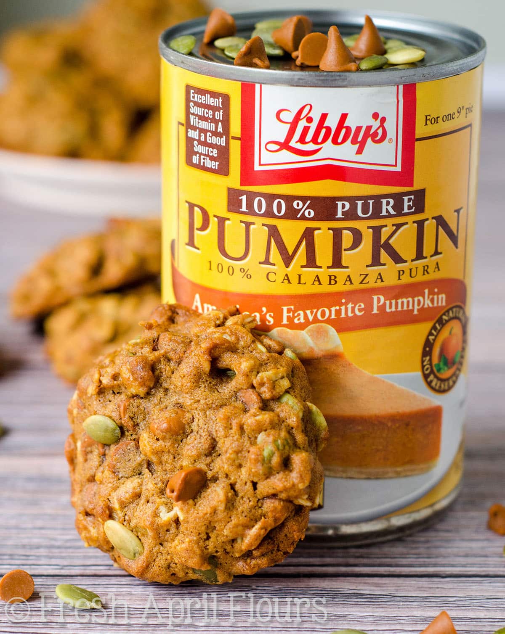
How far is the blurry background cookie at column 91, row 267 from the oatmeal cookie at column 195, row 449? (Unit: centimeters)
14.9 cm
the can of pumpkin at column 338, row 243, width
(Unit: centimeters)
7.4 cm
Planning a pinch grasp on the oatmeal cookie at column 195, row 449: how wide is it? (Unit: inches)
2.4 in
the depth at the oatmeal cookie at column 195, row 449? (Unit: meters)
0.284 m
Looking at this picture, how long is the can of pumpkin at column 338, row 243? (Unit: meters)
0.123 m
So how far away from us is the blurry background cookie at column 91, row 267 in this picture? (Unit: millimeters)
421 mm
